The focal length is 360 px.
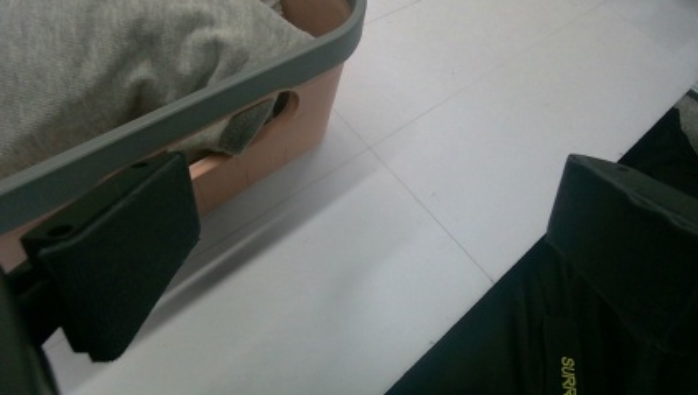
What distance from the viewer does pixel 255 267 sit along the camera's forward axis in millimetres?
183

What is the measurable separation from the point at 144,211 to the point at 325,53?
9.8cm

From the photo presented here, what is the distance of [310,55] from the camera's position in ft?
0.44

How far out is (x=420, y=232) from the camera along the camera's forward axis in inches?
8.04

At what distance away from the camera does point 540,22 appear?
1.032ft

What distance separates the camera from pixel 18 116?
0.371ft

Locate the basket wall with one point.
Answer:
[288, 135]

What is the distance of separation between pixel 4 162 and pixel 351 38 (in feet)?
0.42

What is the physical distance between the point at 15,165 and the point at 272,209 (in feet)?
0.35

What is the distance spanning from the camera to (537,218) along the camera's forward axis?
22.0cm

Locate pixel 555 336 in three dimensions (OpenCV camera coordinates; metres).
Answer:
(0.109, 0.074, 0.188)

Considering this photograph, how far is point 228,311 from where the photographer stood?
0.17 metres

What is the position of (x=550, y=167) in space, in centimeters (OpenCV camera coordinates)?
(13.6, -2.1, 24.0)

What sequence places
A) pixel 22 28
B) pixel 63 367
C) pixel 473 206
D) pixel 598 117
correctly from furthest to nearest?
pixel 598 117, pixel 473 206, pixel 63 367, pixel 22 28

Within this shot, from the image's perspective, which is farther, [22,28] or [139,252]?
[22,28]

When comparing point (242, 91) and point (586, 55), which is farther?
point (586, 55)

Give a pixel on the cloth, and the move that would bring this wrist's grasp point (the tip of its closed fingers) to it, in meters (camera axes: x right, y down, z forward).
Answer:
(124,66), offset (-0.083, -0.041, 0.015)

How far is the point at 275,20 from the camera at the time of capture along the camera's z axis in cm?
14.9

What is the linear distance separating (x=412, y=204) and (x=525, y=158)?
92 mm
